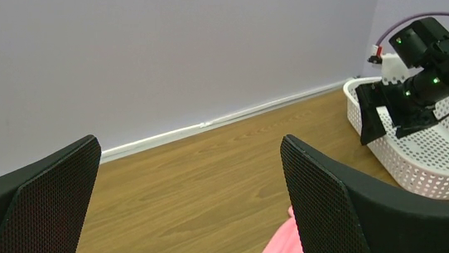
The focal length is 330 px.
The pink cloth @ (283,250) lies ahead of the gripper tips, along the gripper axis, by 5.4 cm.
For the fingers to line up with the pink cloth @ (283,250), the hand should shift 13.2 cm to the right.
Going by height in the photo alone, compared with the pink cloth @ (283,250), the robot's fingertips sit higher.
